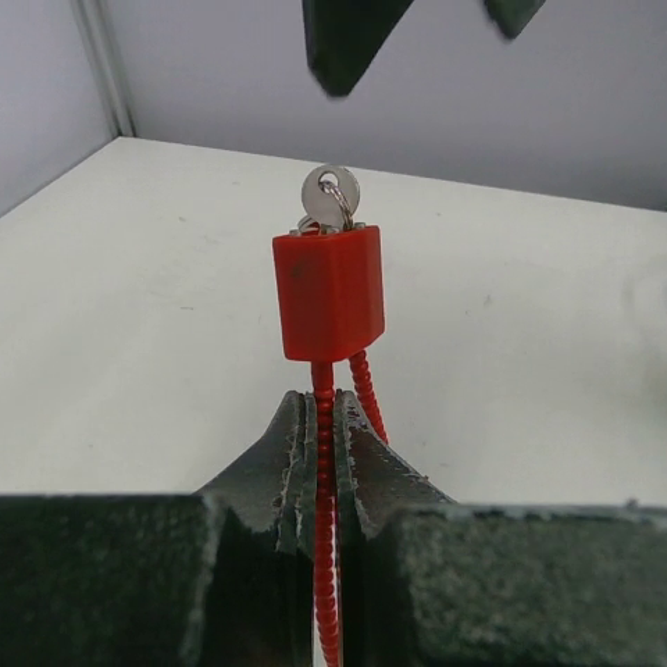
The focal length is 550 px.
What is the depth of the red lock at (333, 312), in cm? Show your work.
Actual span ≈ 3.0 cm
Opposite edges: (325, 235), (339, 361)
Apparent span = √((339 − 325)² + (361 − 235)²) = 127 px
Depth = focal length × actual span ÷ apparent span = 550 × 3.0 ÷ 127 = 13.0 cm
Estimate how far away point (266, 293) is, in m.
0.491
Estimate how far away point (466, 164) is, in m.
0.657
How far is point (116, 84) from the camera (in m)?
0.748
